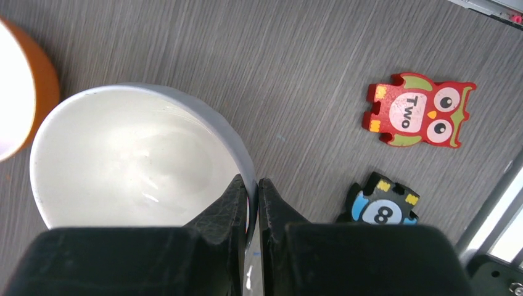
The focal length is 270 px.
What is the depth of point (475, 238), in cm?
22.9
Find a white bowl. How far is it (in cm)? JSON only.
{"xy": [140, 155], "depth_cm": 16.0}
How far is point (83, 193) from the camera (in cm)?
15.1
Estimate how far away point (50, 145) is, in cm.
13.3
